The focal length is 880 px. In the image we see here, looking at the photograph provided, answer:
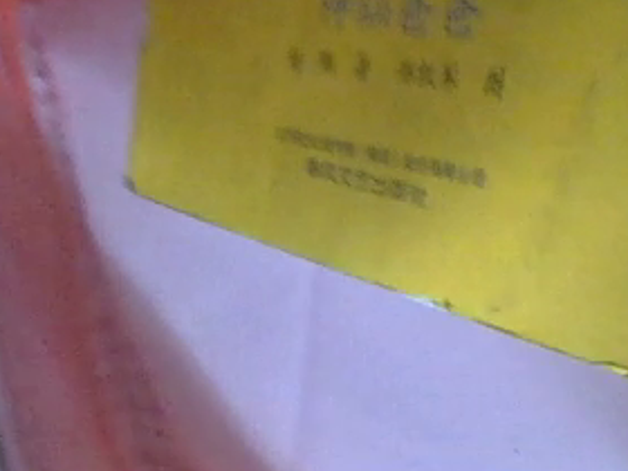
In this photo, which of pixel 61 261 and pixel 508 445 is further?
pixel 61 261

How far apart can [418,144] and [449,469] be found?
2.43 inches

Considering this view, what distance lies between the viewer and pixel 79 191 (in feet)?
0.73

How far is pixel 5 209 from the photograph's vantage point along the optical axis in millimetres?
218

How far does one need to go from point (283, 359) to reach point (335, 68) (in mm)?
68

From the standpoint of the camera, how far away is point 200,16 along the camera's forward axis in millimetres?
164

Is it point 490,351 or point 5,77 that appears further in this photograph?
point 5,77

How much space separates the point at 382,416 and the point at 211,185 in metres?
0.05

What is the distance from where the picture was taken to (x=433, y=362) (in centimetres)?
15.3

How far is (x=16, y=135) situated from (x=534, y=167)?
0.498 ft

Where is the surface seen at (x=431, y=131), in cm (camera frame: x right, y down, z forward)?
(1.6, -1.4, 12.3)

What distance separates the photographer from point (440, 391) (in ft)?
0.50

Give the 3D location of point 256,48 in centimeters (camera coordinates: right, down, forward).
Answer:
(-0.9, -3.1, 15.2)

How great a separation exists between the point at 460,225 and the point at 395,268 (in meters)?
0.01

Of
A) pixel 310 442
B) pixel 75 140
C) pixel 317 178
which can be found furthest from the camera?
pixel 75 140

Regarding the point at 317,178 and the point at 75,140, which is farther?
the point at 75,140

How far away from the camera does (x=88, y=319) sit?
221mm

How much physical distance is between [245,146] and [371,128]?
0.100 ft

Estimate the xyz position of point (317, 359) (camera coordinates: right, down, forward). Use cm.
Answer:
(0.1, 2.5, 17.4)

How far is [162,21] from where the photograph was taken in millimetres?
174

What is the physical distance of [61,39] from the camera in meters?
0.22

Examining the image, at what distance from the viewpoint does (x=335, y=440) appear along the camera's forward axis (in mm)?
172

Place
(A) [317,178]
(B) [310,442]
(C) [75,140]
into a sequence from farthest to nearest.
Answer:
(C) [75,140], (B) [310,442], (A) [317,178]
